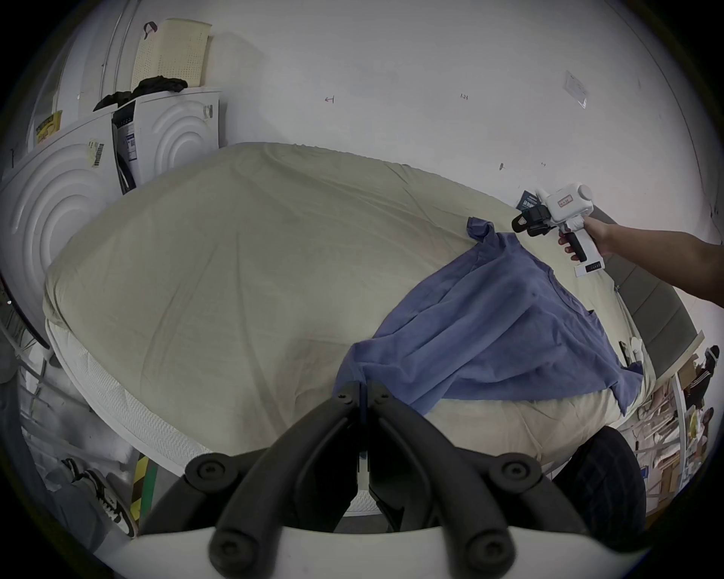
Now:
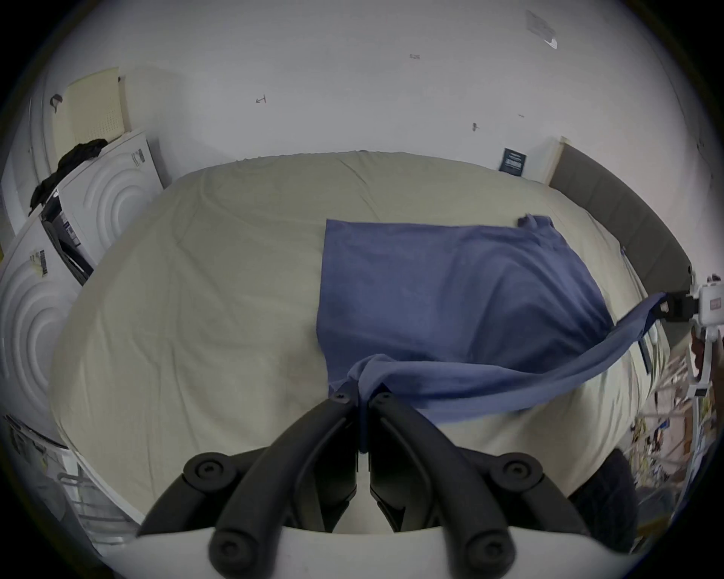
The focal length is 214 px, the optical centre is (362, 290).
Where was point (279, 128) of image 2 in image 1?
[338, 128]
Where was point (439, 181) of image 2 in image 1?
[464, 198]
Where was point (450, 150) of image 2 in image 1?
[476, 182]
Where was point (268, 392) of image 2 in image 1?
[326, 267]
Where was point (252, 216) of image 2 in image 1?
[318, 177]
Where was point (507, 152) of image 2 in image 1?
[526, 194]
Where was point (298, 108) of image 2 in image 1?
[359, 115]
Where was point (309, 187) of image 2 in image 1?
[363, 173]
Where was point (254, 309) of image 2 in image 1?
[321, 222]
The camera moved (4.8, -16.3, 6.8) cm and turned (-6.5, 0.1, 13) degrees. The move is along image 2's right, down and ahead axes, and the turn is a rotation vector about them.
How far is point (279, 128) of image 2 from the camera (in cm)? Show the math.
In image 1: (338, 128)
Lens distortion: too large to triangulate
Depth ~ 72.6 cm
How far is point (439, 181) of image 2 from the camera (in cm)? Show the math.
In image 1: (464, 198)
Lens distortion: too large to triangulate
Depth ~ 58.9 cm
